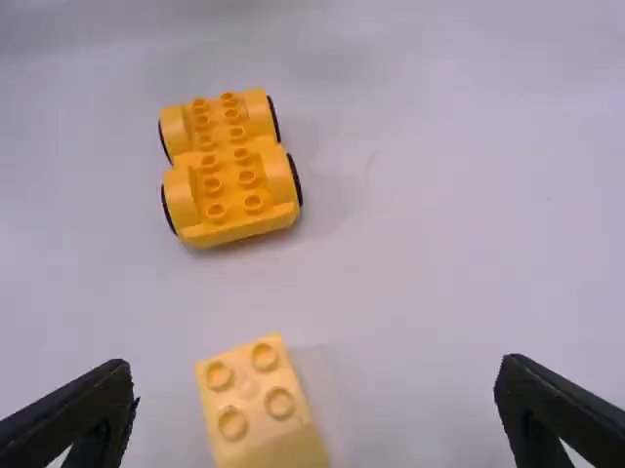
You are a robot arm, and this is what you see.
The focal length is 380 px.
Input: Measure the spot at (87,281) to the block near (256,404), straight line.
A) 0.174 meters
B) 0.065 meters
C) 0.106 meters
D) 0.040 meters
Output: C
Input: How far off is the block near (256,404) from whoever took this picture?
A) 0.121 meters
B) 0.056 meters
C) 0.178 meters
D) 0.083 meters
Output: A
Input: How far away does the spot at (87,281) sit from the point where this was shot?
A) 0.175 meters
B) 0.378 meters
Output: A
Input: How long would a straight line from the spot at (32,196) to the spot at (543,237) be?
A) 0.170 meters
B) 0.631 meters
C) 0.263 meters
D) 0.407 meters
Output: C
Input: In this picture, how far from the camera is the spot at (32,196)?
A) 0.347 meters
B) 0.208 meters
C) 0.124 meters
D) 0.074 meters
Output: B
